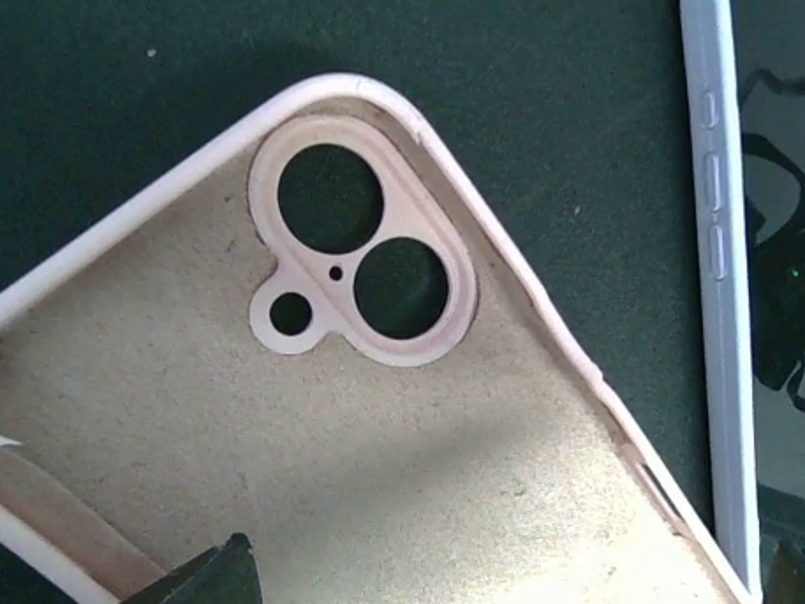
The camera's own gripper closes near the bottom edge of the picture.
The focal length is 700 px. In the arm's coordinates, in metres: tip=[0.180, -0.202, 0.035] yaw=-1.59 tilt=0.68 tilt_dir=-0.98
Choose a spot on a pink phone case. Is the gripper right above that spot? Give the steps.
Pink phone case: at (383, 502)
Where the gripper would land: (423, 529)
Gap right in the picture ≈ -0.007 m
Gap up in the picture ≈ 0.006 m
Picture right, in the arm's axes = (cos(yaw), sin(yaw)) = (cos(-1.59), sin(-1.59)) = (-0.019, -1.000)
Picture up, in the arm's axes = (-sin(yaw), cos(yaw)) = (1.000, -0.019)
Move = gap right * picture right + gap up * picture up = -0.007 * (-0.019, -1.000) + 0.006 * (1.000, -0.019) = (0.006, 0.007) m
Goal = tip + move = (0.180, -0.202) + (0.006, 0.007) = (0.186, -0.195) m
Length of the move = sqrt(0.006^2 + 0.007^2) = 0.009 m
Lined up (within 0.02 m)? 0.009 < 0.02, so yes
